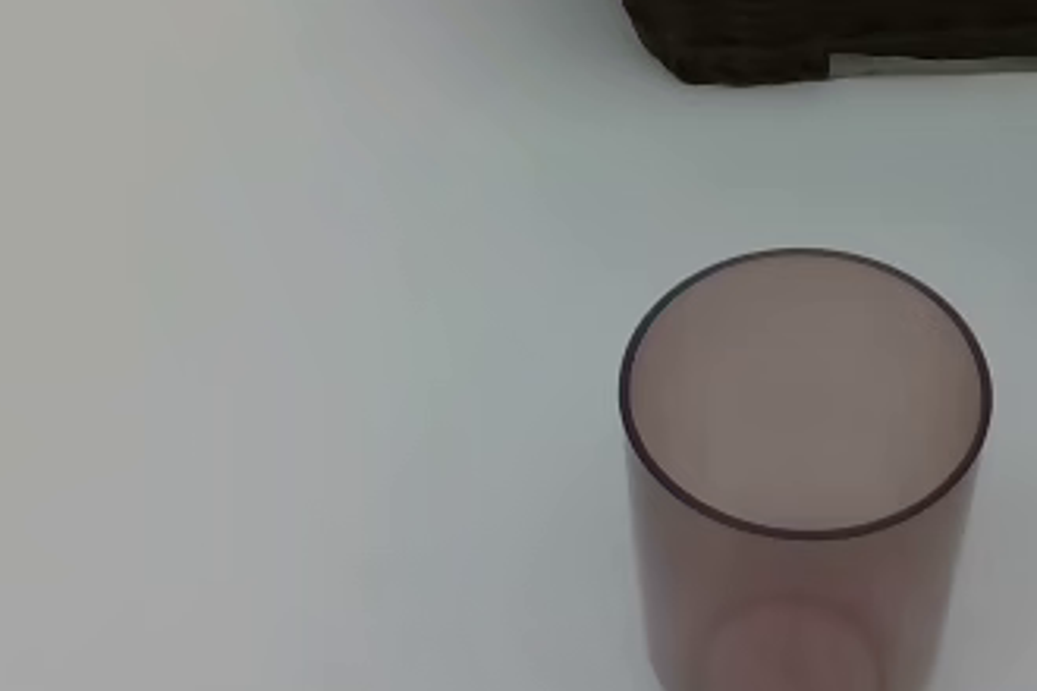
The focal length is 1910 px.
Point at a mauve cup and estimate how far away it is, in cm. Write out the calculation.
Pixel: (806, 394)
Edge pixels: (630, 461), (961, 536)
Span in the image = √((961 − 630)² + (536 − 461)²) = 339 px
Physical span ≈ 6.4 cm
Distance from the camera = focal length × physical span ÷ span in the image = 1910 × 6.4 ÷ 339 = 36.1 cm
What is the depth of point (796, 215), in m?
0.519
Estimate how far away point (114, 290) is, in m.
0.495
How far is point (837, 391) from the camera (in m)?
0.397
